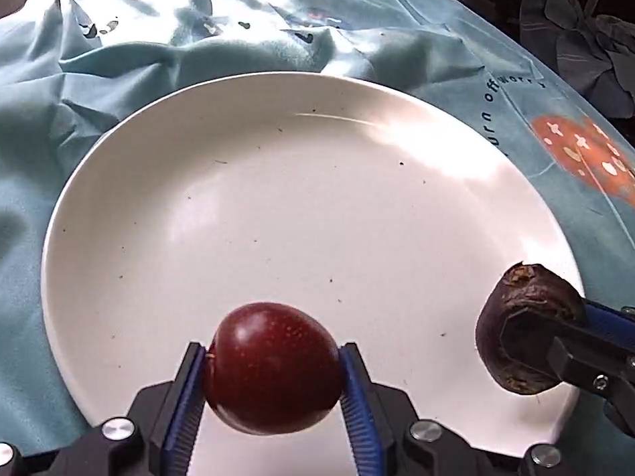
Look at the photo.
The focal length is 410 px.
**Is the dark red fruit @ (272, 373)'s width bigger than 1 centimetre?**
yes

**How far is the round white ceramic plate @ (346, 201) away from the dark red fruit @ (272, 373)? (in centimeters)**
14.4 centimetres

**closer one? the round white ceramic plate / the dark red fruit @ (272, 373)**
the dark red fruit

